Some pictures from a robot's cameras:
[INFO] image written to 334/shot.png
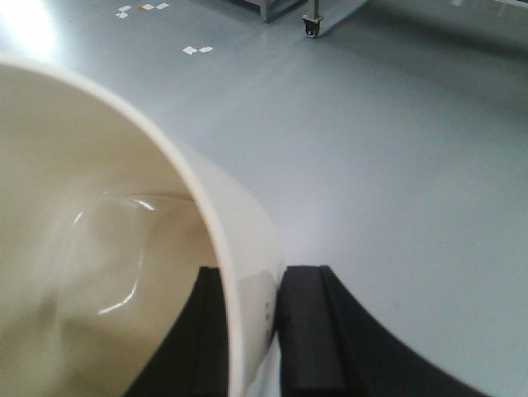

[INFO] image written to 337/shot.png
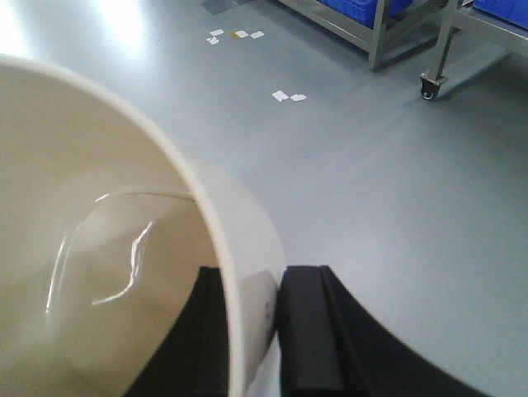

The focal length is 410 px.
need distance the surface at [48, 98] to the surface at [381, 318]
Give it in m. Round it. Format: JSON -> {"estimate_m": 1.1}
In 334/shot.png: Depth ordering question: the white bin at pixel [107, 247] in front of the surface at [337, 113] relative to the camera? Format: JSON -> {"estimate": true}
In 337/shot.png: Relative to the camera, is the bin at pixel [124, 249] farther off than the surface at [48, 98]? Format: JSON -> {"estimate": true}
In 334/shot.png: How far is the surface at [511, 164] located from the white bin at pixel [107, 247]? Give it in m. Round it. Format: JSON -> {"estimate_m": 1.5}
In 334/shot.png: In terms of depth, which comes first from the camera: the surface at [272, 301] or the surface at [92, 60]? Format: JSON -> {"estimate": "surface at [272, 301]"}
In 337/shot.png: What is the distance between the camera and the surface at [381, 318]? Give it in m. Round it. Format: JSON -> {"estimate_m": 1.1}
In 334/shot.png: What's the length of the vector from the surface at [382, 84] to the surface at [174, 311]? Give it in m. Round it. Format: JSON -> {"estimate_m": 1.6}
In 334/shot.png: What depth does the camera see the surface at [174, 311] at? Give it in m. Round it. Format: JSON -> {"estimate_m": 0.2}
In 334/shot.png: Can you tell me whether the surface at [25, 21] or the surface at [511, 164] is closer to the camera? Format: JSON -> {"estimate": "surface at [511, 164]"}
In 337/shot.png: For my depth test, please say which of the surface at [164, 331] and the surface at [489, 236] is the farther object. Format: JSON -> {"estimate": "surface at [489, 236]"}
